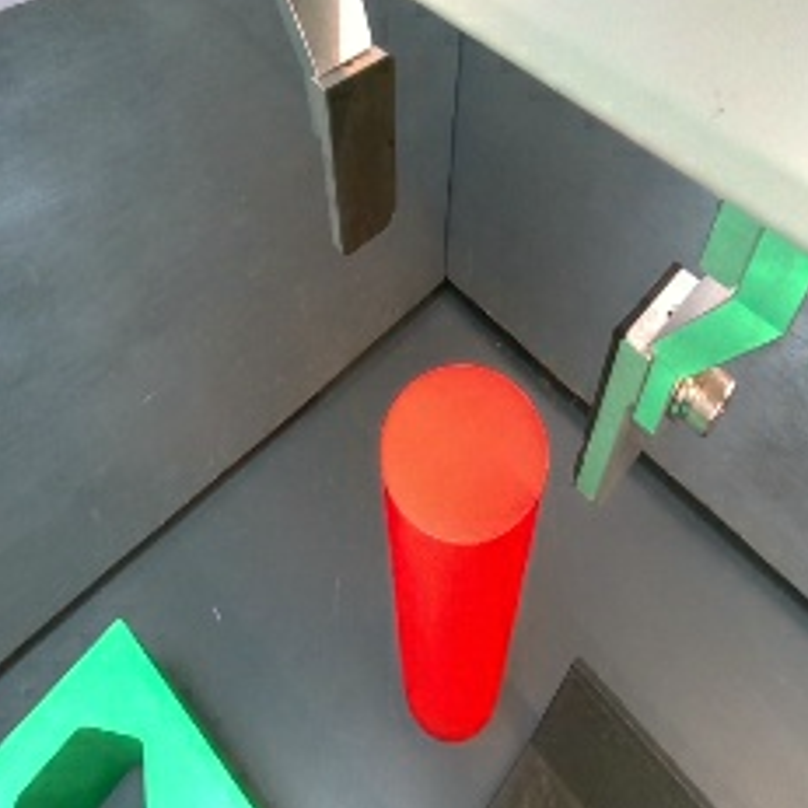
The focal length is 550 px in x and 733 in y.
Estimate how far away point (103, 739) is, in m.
0.231
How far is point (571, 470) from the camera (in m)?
0.341
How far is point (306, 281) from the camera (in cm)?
35.4
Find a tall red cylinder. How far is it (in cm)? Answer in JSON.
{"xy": [463, 452], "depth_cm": 16.2}
